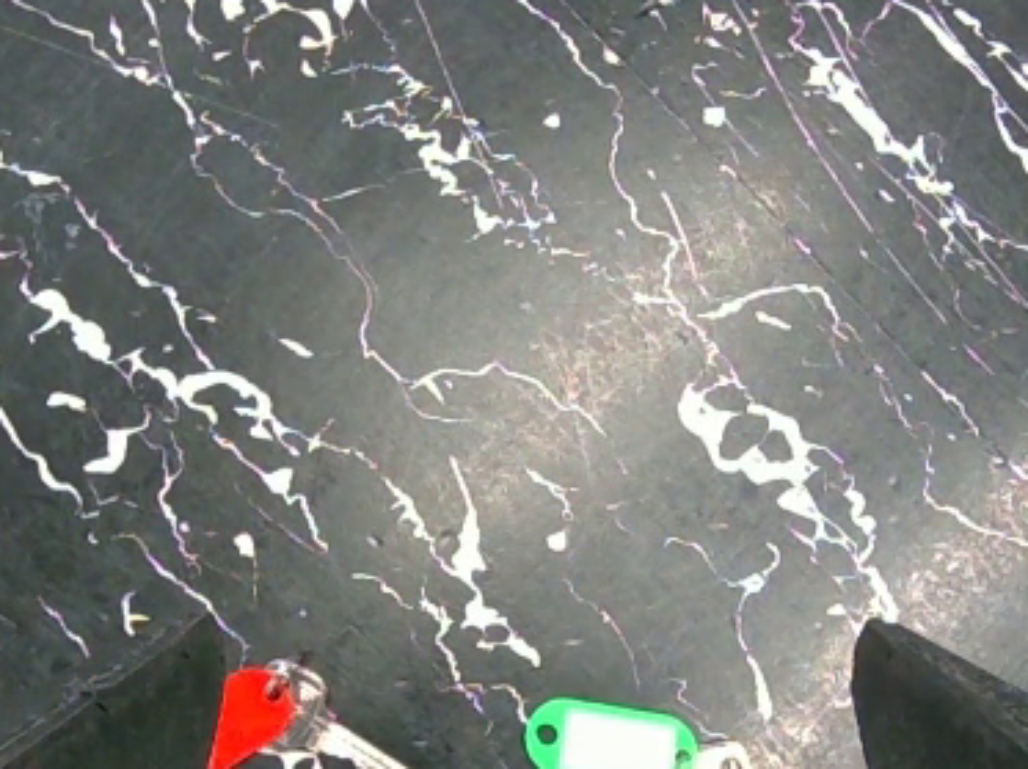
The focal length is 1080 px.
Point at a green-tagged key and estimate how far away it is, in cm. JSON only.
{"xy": [580, 740], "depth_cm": 30.6}
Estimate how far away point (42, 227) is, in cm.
32.1
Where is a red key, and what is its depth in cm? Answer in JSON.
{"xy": [254, 718], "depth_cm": 30.6}
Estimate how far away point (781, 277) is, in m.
0.322
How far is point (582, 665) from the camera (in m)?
0.312
